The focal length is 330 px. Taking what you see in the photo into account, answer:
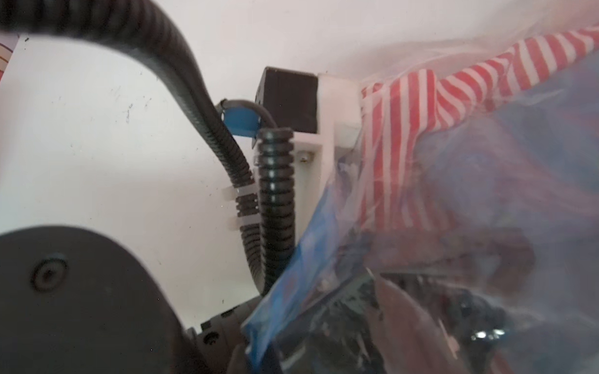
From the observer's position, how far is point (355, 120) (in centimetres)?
14.7

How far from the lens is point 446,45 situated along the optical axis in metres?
0.28

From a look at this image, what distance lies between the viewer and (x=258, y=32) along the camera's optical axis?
0.34 metres

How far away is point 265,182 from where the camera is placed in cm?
11.3

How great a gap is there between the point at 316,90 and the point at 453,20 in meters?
0.20

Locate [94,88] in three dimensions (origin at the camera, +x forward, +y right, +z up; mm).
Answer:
(385, -265, 118)

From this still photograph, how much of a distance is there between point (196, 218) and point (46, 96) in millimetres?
323

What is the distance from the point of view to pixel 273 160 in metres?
0.11

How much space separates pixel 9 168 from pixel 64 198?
0.420 ft

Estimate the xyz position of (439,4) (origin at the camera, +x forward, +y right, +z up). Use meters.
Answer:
(0.296, 0.117, 0.146)

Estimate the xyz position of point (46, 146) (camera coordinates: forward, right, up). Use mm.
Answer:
(376, -325, 49)

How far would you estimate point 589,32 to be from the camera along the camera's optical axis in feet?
0.79

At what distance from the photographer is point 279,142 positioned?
11.3 centimetres

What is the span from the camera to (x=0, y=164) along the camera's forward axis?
39.0cm

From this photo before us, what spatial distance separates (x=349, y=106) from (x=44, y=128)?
432 mm

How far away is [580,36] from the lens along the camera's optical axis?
0.791 ft

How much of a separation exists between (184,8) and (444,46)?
0.972 feet
